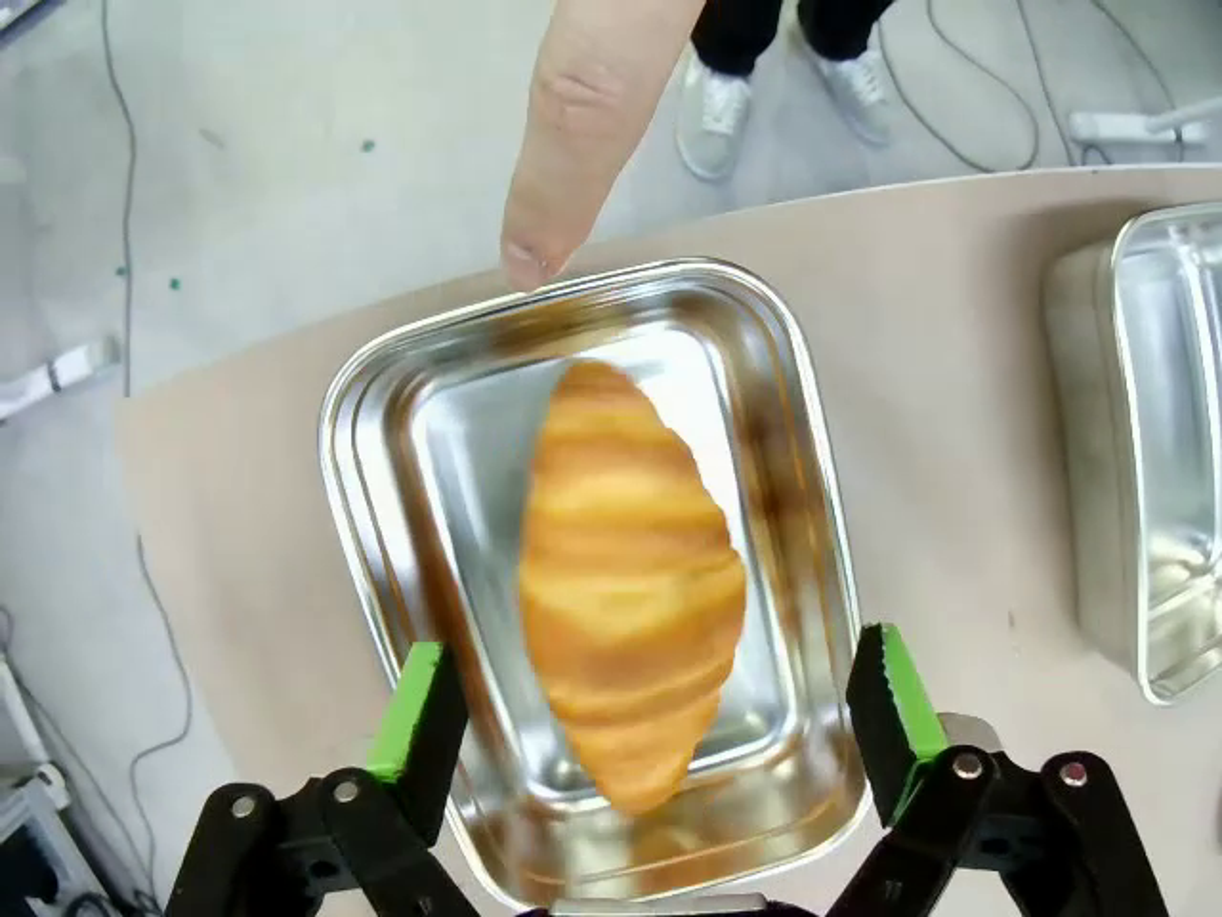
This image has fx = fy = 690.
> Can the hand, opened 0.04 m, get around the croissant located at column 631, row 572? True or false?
False.
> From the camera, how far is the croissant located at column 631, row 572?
About 172 mm.
